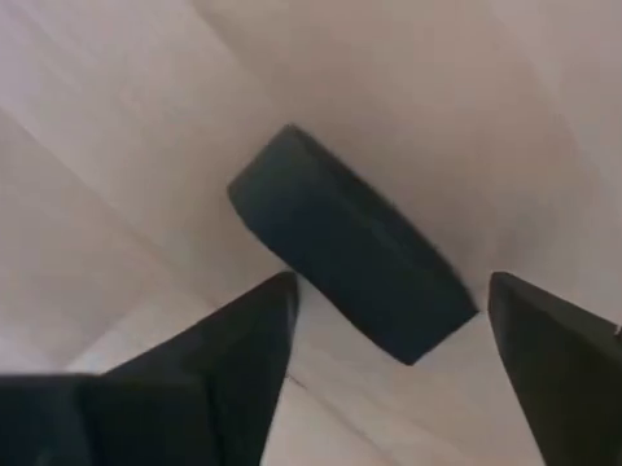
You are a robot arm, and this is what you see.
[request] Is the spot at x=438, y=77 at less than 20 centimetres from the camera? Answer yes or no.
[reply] Yes
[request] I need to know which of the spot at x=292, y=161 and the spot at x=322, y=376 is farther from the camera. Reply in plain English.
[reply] The spot at x=322, y=376, it's more distant.
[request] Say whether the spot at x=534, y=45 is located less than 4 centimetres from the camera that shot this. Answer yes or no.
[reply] No
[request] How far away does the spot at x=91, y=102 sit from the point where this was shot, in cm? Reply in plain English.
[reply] The depth is 9.1 centimetres.
